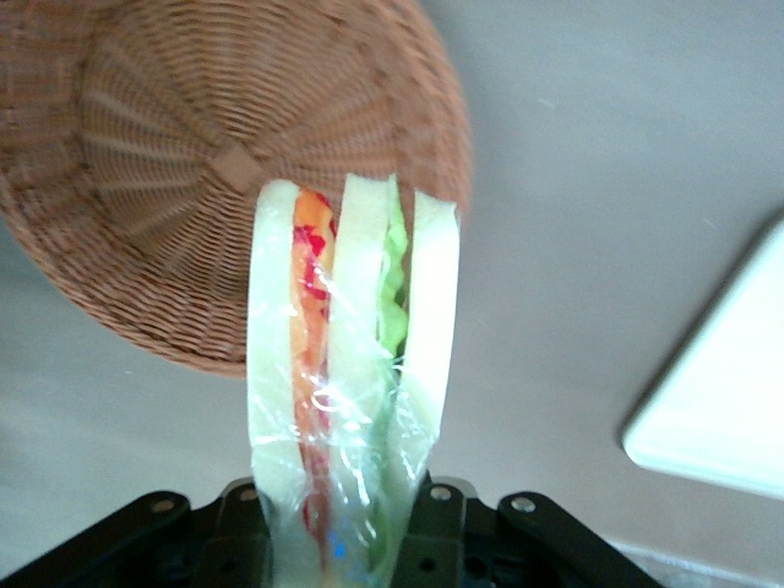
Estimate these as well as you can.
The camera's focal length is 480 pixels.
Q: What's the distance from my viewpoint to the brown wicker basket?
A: 310 millimeters.
